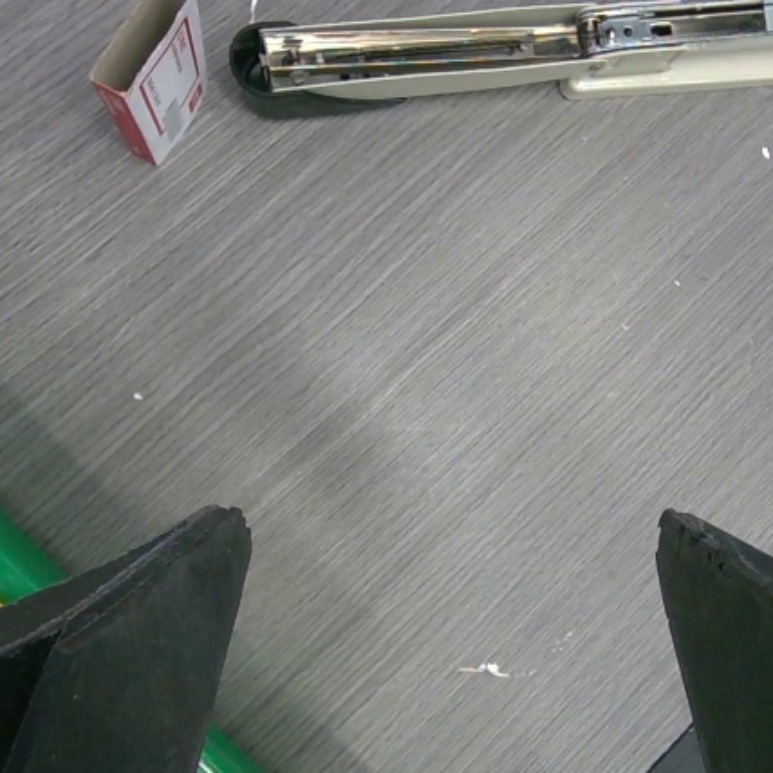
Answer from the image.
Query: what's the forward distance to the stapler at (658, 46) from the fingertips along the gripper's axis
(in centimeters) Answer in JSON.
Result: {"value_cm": 23.2}
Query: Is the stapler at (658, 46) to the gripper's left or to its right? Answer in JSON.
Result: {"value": "right"}
